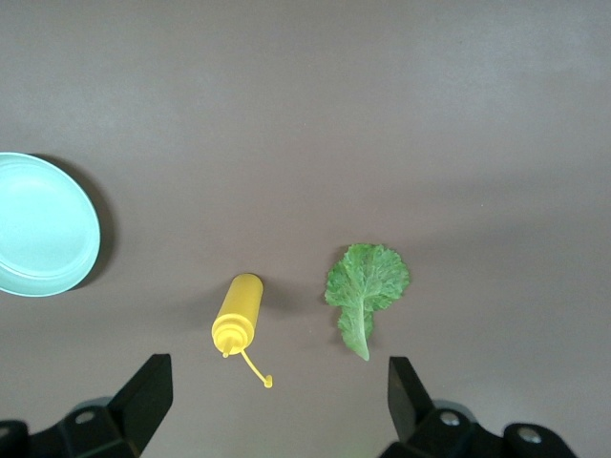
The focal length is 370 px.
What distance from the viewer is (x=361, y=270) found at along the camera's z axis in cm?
52.5

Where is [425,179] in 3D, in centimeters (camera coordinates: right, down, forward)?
(16.4, -7.1, 51.5)

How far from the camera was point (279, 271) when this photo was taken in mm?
541

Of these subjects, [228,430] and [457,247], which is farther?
[228,430]

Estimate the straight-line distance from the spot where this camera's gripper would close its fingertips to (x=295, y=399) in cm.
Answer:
48.4

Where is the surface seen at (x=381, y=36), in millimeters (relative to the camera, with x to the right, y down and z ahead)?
(93, -247, 466)

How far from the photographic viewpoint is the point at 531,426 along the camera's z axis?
9.7cm

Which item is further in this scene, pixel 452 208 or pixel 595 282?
pixel 595 282

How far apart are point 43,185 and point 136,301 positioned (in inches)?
7.97

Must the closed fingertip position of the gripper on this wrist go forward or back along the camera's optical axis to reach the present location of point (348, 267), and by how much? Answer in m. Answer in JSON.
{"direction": "forward", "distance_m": 0.357}

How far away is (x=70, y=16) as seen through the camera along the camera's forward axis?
0.449m

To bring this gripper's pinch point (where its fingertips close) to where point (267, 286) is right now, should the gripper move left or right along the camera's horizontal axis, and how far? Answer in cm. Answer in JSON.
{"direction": "left", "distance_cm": 4.8}

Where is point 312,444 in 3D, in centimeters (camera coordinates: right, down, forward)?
(0.8, 36.3, 62.2)

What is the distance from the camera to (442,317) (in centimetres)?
57.0

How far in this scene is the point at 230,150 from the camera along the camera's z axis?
0.495 m

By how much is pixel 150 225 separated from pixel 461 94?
460 millimetres

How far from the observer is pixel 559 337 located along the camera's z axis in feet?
1.922

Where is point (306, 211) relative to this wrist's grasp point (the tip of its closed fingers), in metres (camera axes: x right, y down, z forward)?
(0.010, -0.087, 0.356)

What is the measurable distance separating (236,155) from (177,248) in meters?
0.159

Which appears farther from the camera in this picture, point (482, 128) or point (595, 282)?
point (595, 282)

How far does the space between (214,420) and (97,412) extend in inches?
22.30

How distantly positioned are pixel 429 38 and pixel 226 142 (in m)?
0.294

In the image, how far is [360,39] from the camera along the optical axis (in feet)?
1.531

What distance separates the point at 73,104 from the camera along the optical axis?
1.555 ft

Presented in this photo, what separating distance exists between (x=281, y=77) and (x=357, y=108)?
107 millimetres
